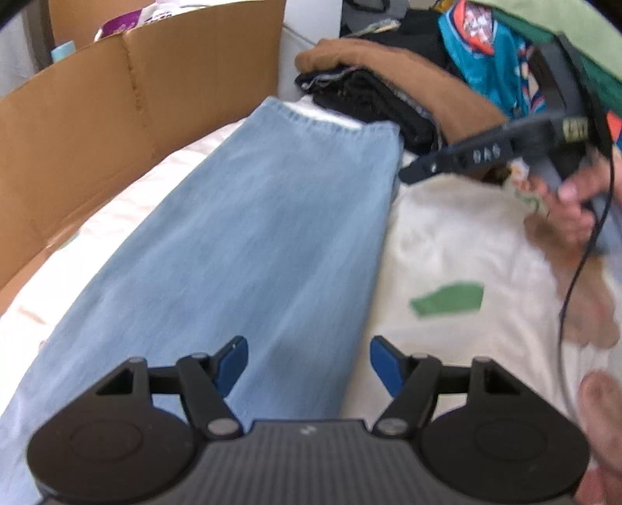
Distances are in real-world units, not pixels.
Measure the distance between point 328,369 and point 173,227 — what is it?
0.639 ft

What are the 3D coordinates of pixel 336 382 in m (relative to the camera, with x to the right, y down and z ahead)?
(0.017, 0.071, 0.177)

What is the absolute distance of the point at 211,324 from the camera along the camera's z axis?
0.659 ft

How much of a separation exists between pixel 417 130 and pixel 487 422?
332 millimetres

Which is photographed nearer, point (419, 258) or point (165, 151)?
point (419, 258)

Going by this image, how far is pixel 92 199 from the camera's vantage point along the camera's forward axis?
307 mm

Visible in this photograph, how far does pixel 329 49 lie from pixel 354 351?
0.385m

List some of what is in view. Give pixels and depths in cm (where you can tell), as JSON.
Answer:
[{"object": "white printed sheet", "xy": [459, 241], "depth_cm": 25.2}, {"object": "black cable", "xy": [575, 280]}, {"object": "cardboard box wall", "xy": [128, 113], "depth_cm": 26.9}, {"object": "teal printed garment", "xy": [490, 58], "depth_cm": 33.6}]

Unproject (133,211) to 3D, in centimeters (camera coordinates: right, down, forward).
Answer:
(-19.7, -6.9, 27.4)

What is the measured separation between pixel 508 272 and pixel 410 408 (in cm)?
23.8

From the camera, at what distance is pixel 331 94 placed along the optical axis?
0.384 m

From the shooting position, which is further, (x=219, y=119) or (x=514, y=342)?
(x=219, y=119)

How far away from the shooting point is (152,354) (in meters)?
0.185

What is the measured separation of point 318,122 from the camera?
0.357 metres

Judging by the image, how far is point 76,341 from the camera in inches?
7.20

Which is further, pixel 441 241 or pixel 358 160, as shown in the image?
pixel 358 160

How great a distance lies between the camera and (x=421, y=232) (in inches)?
10.16

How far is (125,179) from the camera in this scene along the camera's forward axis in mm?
327
